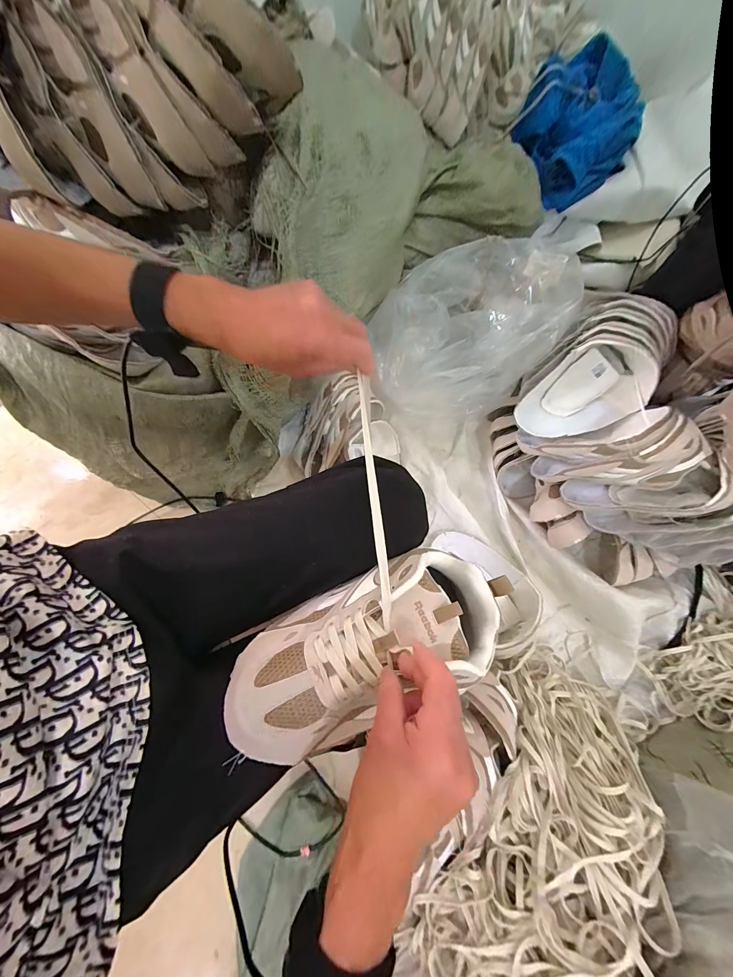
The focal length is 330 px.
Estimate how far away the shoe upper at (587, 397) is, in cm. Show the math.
Edge pixels: (516, 424), (654, 360)
Physical size ≈ 28.0 cm
Size in the image = √((654 − 516)² + (424 − 360)²) = 152 px
Distance = focal length × physical size / size in the image = 330 × 28.0 / 152 = 60.8 cm
